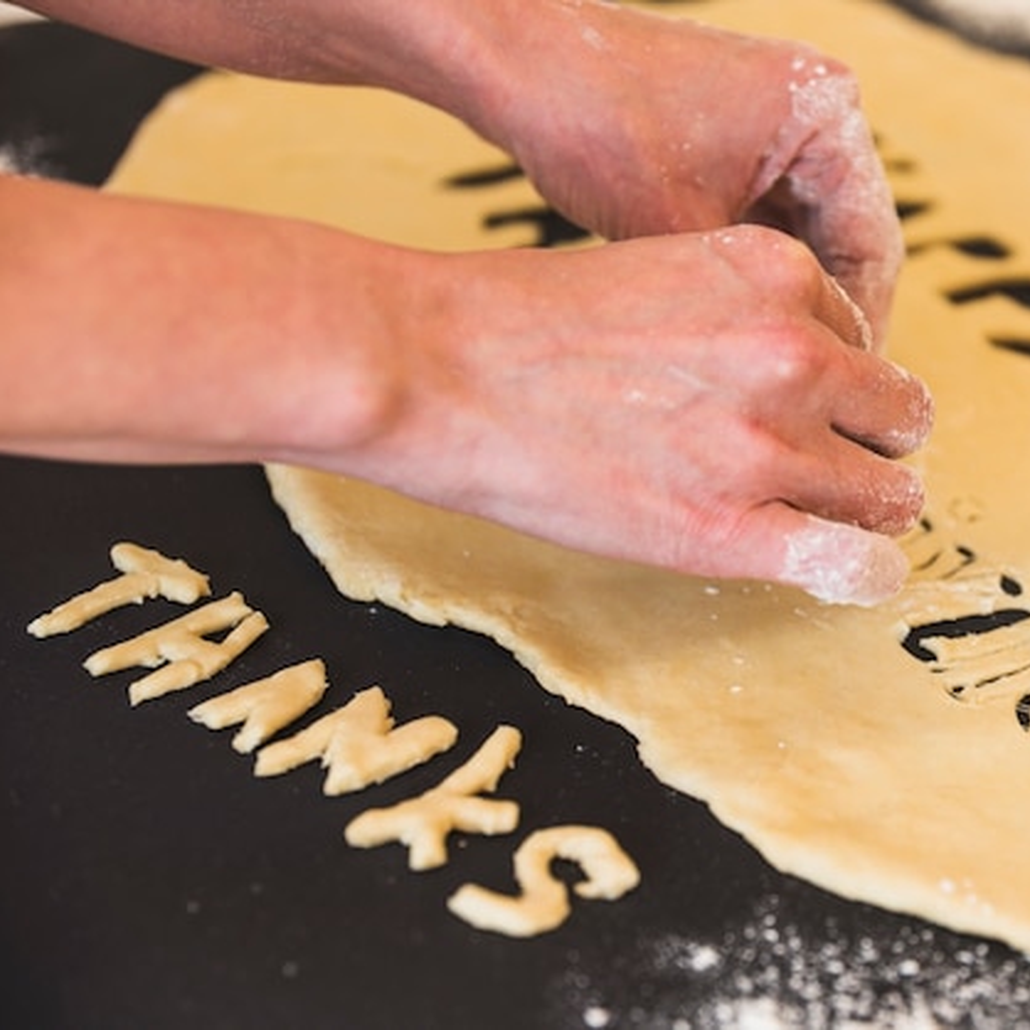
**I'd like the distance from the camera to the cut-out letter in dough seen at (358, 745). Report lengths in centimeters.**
Approximately 57.0 centimetres

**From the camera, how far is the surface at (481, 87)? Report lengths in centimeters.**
Approximately 62.5 centimetres

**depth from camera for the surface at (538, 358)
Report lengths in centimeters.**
Approximately 53.5 centimetres

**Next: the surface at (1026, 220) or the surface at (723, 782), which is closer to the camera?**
The surface at (723, 782)

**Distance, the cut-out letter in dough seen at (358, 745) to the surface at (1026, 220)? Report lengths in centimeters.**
Approximately 27.5 centimetres

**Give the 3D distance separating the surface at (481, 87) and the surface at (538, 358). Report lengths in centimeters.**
Approximately 11.2 centimetres

